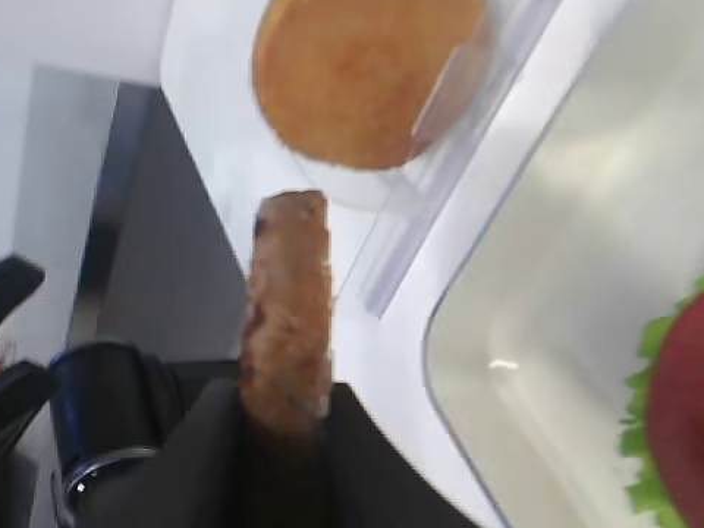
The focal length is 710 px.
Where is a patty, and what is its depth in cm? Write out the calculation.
Location: (288, 295)
Edges: (247, 416), (323, 419)
Size in pixels = sqrt((323 - 247)^2 + (419 - 416)^2) = 76 px
Real size ≈ 1.1 cm
Depth = focal length * real size / size in pixels = 710 * 1.1 / 76 = 10.3 cm
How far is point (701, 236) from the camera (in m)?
0.22
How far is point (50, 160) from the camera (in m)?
1.11
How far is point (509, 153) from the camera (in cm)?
29.5
